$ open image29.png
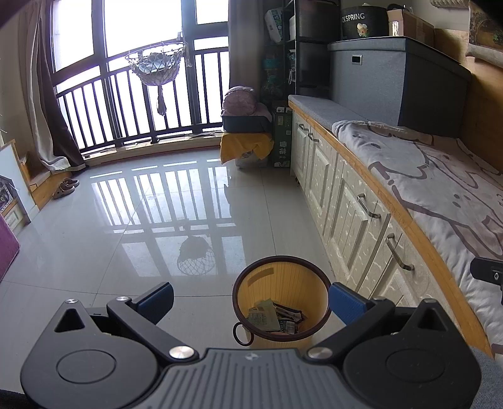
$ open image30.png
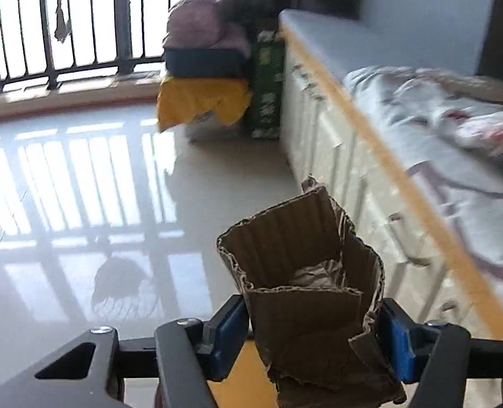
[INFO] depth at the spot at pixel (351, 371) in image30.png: 12.6 cm
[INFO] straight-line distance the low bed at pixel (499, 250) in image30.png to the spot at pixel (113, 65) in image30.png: 205.9 cm
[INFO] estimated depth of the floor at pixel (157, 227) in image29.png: 117.6 cm
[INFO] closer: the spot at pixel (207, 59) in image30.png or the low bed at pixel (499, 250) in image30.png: The low bed at pixel (499, 250) in image30.png
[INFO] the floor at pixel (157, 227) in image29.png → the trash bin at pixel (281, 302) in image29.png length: 78.2 cm
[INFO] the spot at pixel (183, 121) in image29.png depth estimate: 192.3 cm
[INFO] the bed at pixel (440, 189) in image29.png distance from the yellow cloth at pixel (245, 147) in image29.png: 124.5 cm
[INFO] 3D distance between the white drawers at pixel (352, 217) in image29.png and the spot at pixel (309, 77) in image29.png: 98.9 cm
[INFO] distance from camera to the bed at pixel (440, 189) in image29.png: 36.0 cm
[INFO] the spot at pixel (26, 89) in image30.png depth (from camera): 190.2 cm
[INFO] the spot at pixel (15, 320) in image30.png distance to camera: 85.9 cm
